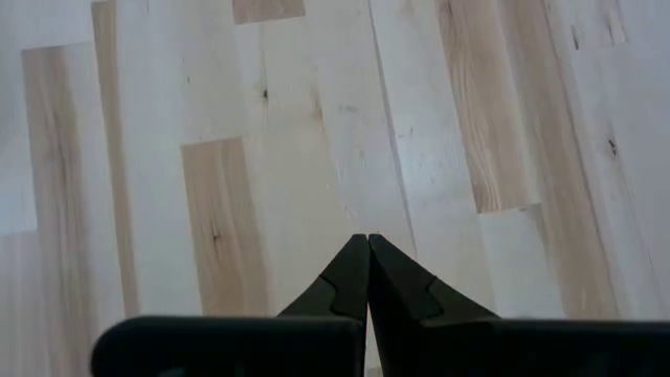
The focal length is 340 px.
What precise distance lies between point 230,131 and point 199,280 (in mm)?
91

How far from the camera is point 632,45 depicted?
0.765 feet

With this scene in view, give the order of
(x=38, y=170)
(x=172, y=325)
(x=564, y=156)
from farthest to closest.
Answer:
1. (x=564, y=156)
2. (x=38, y=170)
3. (x=172, y=325)

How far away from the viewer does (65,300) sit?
193 millimetres

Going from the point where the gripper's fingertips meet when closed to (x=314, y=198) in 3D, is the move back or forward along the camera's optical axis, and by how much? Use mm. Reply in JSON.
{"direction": "forward", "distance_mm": 99}

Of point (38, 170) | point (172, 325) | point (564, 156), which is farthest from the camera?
point (564, 156)

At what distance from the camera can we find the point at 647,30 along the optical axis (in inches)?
9.25

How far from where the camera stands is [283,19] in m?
0.22

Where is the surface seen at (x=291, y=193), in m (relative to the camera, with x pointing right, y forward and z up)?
(-0.027, 0.208, -0.002)

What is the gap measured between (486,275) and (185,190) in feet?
0.62

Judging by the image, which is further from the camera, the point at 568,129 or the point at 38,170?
the point at 568,129

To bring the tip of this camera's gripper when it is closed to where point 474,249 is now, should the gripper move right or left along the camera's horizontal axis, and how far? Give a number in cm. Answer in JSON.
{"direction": "right", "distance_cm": 7.6}

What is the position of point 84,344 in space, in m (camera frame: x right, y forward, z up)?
(-0.142, 0.191, -0.087)

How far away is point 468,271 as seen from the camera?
0.21m

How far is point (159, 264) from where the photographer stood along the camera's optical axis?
19.8cm

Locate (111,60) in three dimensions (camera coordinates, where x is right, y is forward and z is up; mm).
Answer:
(-139, 210, 80)

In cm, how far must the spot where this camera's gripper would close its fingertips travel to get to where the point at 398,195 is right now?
10.8

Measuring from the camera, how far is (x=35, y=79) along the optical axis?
0.20 meters

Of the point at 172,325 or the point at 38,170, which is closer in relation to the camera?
the point at 172,325

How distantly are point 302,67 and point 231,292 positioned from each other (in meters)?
0.14

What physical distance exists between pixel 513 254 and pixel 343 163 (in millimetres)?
120

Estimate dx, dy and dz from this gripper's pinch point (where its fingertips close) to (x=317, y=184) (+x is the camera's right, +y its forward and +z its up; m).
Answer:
(-0.021, 0.100, 0.022)

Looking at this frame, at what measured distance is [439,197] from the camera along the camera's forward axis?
213 millimetres

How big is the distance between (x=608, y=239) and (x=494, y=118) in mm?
106

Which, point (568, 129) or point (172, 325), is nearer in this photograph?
point (172, 325)

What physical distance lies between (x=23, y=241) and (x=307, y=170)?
6.63 inches

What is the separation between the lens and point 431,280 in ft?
0.24
